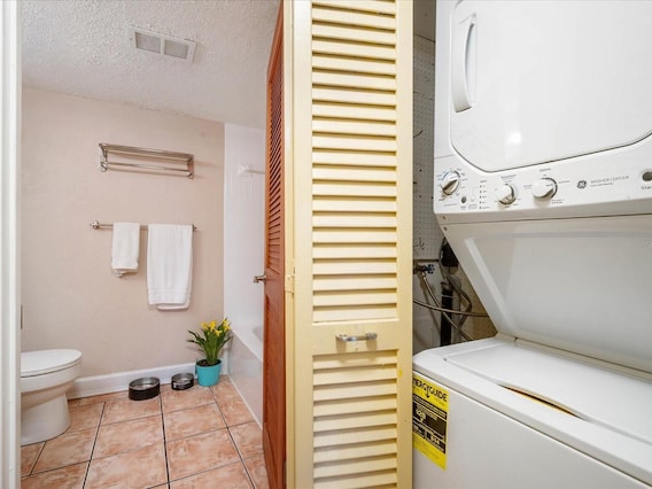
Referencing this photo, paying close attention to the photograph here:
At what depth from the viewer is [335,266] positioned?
807 millimetres

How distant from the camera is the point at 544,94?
25.1 inches

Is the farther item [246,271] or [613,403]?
[246,271]

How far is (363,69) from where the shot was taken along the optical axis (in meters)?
0.81

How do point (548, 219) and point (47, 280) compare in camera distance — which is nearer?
point (548, 219)

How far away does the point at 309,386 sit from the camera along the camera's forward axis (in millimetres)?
785

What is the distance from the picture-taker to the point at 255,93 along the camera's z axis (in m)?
2.07

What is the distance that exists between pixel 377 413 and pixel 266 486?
3.03ft

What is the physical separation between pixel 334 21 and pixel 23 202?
8.02 feet

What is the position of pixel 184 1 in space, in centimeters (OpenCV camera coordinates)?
(-64, -109, 128)

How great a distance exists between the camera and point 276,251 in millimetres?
1146

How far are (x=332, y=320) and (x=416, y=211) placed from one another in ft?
2.26

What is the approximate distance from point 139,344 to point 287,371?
2.08 metres

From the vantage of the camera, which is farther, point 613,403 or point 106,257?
point 106,257

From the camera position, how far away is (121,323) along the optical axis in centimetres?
222

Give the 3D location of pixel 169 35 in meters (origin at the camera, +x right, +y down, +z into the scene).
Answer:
(-0.82, -1.09, 1.48)

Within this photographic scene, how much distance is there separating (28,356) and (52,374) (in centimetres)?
32

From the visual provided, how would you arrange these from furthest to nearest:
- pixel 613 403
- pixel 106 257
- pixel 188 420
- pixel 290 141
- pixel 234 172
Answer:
pixel 234 172, pixel 106 257, pixel 188 420, pixel 290 141, pixel 613 403

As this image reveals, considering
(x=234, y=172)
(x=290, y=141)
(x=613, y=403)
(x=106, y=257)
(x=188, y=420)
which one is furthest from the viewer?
(x=234, y=172)

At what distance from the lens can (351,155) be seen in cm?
81

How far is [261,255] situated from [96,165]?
144 centimetres

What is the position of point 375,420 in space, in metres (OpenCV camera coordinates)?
(0.14, 0.50, 0.82)

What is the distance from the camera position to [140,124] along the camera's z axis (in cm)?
227
